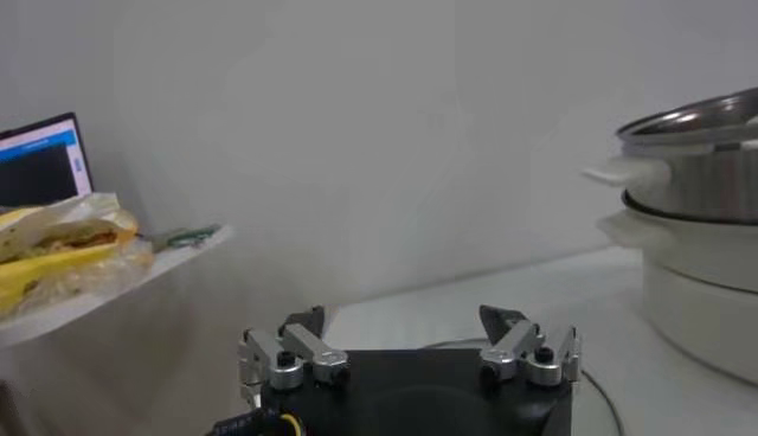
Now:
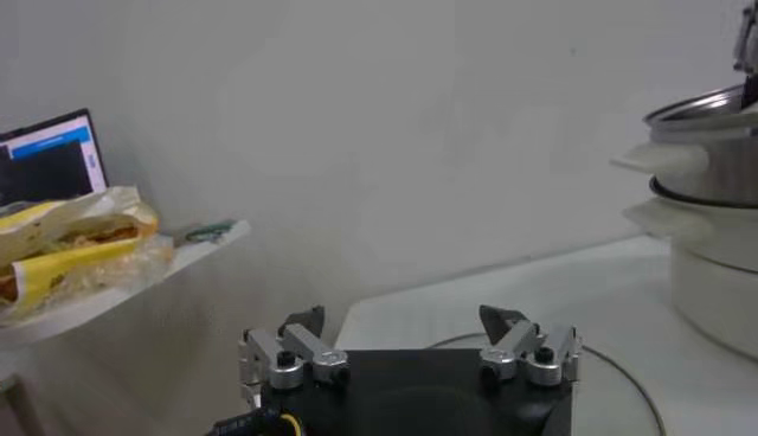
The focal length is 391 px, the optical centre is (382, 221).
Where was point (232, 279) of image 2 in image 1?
[218, 283]
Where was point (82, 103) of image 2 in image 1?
[70, 108]
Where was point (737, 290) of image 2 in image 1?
[700, 302]
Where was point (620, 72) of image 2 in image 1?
[601, 84]
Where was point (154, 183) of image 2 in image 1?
[141, 186]
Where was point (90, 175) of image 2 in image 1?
[76, 180]
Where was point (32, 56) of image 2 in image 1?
[20, 58]
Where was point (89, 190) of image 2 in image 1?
[73, 194]
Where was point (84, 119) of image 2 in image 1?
[70, 122]
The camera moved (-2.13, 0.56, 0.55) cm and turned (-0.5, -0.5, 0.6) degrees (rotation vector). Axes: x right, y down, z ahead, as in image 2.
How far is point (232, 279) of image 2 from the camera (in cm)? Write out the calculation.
Match in image 1: (218, 283)
Lens distortion: small
Without the rotation = (218, 283) rotated by (0.5, 0.5, -0.6) degrees = (223, 281)
Disparity in x = 223 - 232 = -9 px, too small to triangulate
Depth ~ 77.7 cm
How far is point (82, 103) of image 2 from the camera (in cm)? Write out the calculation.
Match in image 1: (70, 108)
Lens distortion: small
Without the rotation = (70, 108) rotated by (0.5, 0.5, -0.6) degrees = (74, 108)
Disparity in x = 74 - 82 = -8 px, too small to triangulate
Depth ~ 73.3 cm
